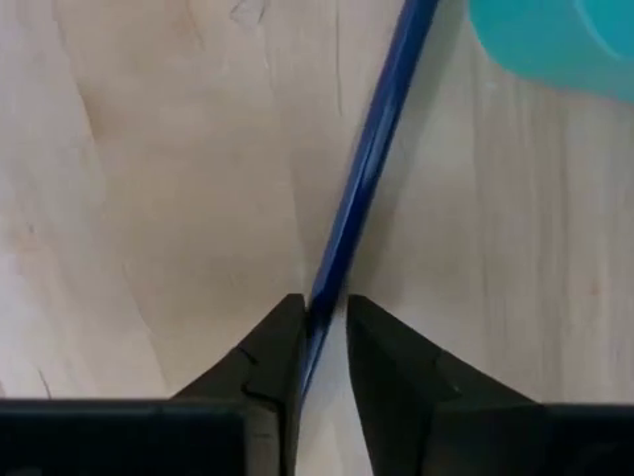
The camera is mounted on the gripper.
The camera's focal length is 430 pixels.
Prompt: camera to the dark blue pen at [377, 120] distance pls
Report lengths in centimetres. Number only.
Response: 10.0

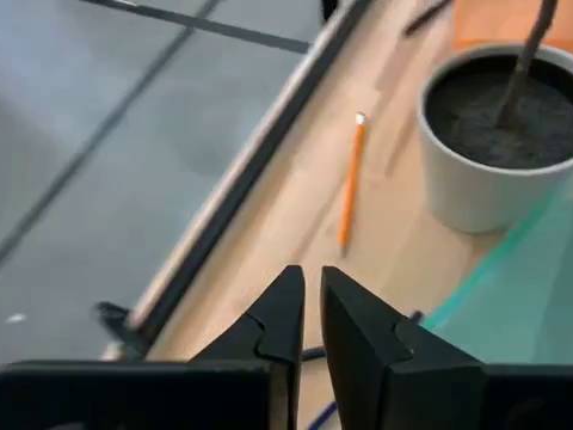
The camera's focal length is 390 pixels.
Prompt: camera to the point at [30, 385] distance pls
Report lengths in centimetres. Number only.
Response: 3.6

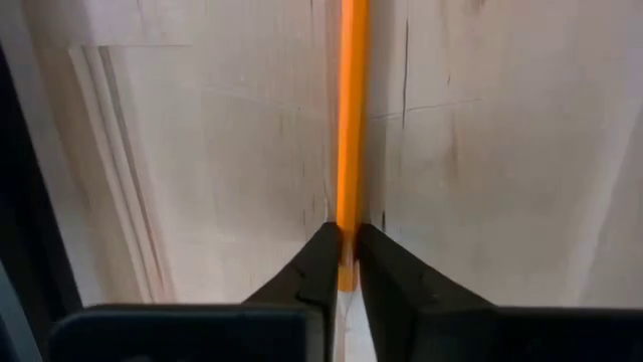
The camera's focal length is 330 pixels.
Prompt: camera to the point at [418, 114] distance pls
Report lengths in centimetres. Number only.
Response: 8.7

